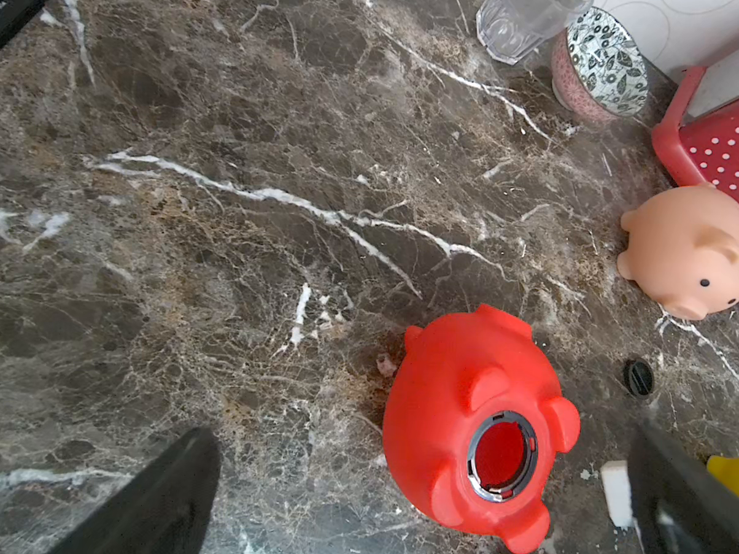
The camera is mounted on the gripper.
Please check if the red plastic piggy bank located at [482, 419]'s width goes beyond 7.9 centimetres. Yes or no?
yes

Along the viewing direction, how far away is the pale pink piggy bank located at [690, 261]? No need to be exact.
approx. 36 centimetres

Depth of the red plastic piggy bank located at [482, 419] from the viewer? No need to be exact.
approx. 22 centimetres

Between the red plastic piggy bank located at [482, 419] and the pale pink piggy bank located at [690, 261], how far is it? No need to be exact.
approx. 26 centimetres

